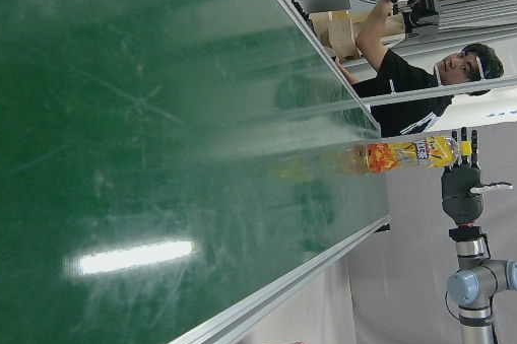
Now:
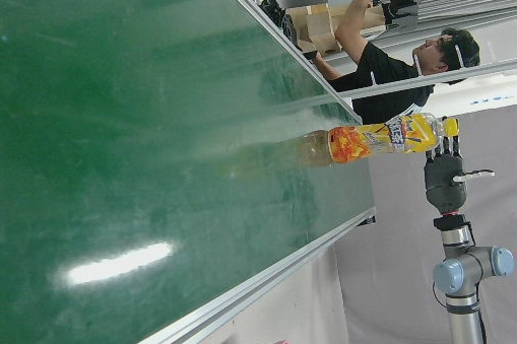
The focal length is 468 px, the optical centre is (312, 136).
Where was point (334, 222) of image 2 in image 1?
[352, 227]
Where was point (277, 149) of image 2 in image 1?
[304, 151]
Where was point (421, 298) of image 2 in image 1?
[431, 309]
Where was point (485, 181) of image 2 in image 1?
[501, 194]
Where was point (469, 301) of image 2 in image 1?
[483, 314]
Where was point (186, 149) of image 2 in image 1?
[225, 145]
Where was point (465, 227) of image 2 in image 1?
[481, 239]
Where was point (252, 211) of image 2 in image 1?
[280, 210]
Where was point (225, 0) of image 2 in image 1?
[263, 2]
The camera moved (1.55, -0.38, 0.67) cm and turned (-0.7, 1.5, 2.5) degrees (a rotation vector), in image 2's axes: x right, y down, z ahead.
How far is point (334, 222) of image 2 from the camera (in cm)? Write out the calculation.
Same point in image 1: (352, 227)
Lens distortion: small
Without the rotation = (352, 227) rotated by (0.7, -1.5, -2.5) degrees = (343, 219)
Shift in x = 343 − 334 = 9 px, too small to triangulate
Depth by eye ≈ 76.8 cm
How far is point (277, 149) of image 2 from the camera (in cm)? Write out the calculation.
Same point in image 1: (304, 151)
Lens distortion: small
Without the rotation = (304, 151) rotated by (0.7, -1.5, -2.5) degrees = (292, 146)
Shift in x = 292 − 277 = 15 px
Pixels from centre = 292 − 312 = -20 px
Depth = (focal length × move right − pixels from centre × move ahead) ÷ shift = (468 × 1.55 − (-20) × 0.67) ÷ 15 = (725.4 − (-13.4)) ÷ 15 = 738.8 ÷ 15 = 49.3 cm
